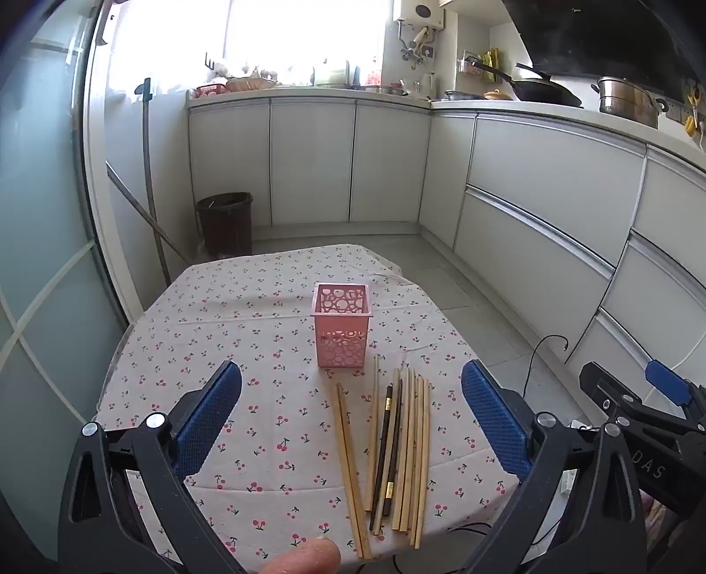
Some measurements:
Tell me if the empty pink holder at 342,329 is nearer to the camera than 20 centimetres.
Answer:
no
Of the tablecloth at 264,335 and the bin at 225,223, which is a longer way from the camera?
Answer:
the bin
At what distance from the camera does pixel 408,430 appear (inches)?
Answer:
11.8 inches
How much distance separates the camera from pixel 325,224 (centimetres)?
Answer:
140.6 centimetres
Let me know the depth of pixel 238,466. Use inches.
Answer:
9.5 inches
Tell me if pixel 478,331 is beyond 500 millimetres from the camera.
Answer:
yes
